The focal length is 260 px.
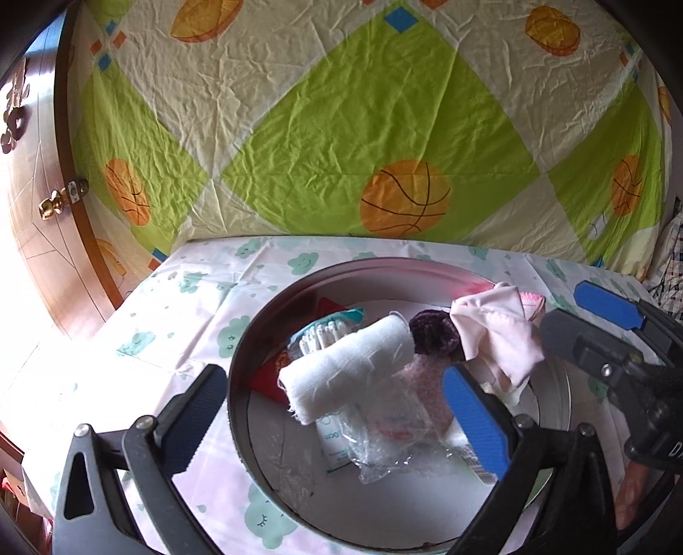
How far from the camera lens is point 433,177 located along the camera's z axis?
351 millimetres

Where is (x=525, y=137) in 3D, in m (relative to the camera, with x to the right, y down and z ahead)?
(0.301, -0.243, 0.273)

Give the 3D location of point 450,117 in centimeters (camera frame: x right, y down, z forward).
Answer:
(16.5, -24.8, 28.3)

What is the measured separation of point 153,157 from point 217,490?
1.706 ft

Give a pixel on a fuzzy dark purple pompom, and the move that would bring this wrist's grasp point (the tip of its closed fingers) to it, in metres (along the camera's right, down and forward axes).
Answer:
[436,333], offset (0.067, -0.008, 0.029)

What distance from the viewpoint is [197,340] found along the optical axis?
0.909ft

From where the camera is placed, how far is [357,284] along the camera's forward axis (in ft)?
0.957

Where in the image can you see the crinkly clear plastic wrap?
[376, 448]

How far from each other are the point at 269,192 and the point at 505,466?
1.433 ft

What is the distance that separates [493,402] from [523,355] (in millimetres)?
74

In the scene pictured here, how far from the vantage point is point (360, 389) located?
0.135 m

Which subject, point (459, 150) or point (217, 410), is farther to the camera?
point (459, 150)

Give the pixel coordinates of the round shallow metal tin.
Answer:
(239, 354)

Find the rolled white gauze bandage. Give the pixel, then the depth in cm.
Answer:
(350,367), 13.3 cm

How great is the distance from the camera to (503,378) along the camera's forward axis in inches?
5.83

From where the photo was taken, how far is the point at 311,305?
0.864ft

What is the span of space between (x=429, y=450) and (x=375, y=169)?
1.172ft

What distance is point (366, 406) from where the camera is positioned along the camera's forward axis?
0.142 metres

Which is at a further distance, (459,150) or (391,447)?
(459,150)

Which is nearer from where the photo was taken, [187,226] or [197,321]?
[197,321]

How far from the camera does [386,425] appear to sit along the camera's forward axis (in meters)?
0.135
